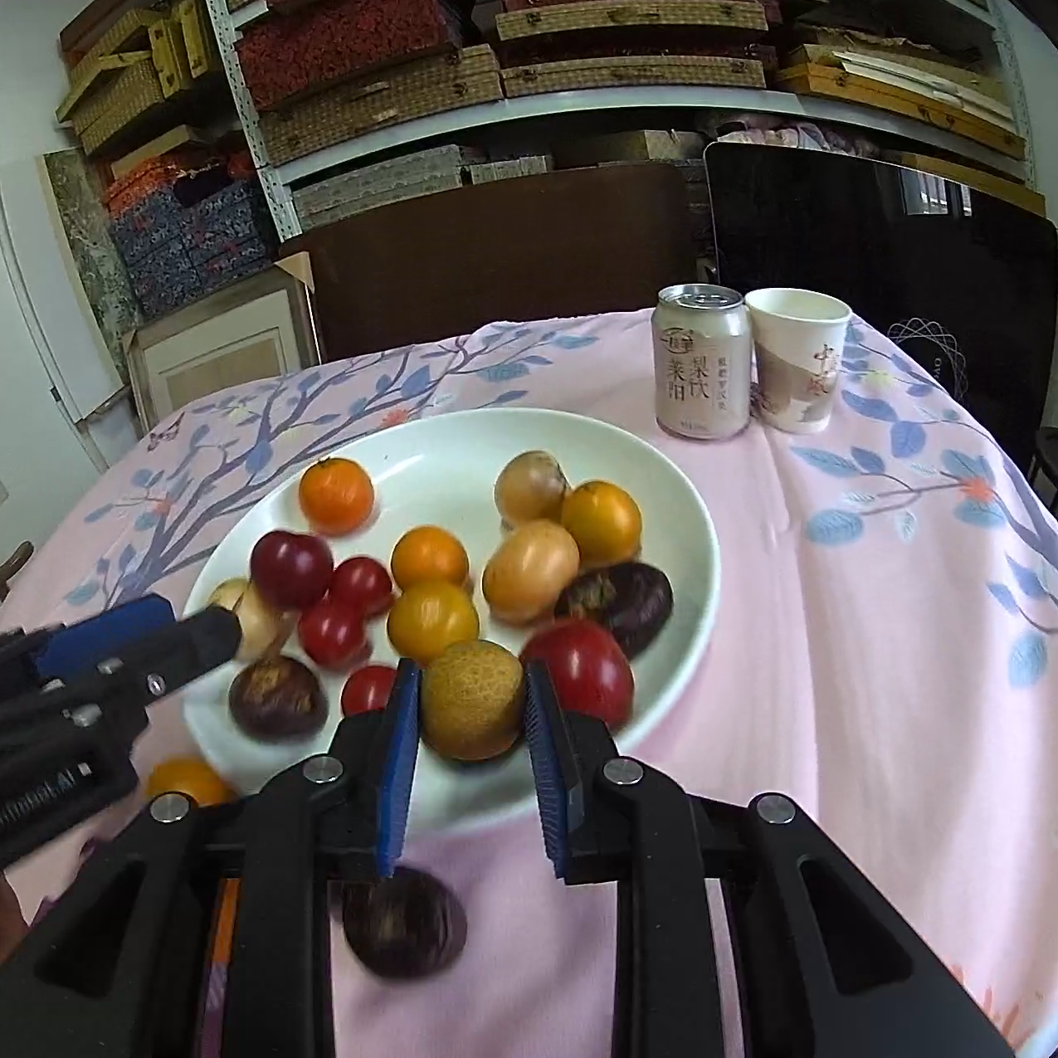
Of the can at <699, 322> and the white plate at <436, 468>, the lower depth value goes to the can.
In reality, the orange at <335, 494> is 4.4 cm wide.
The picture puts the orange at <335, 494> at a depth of 28.0 cm.
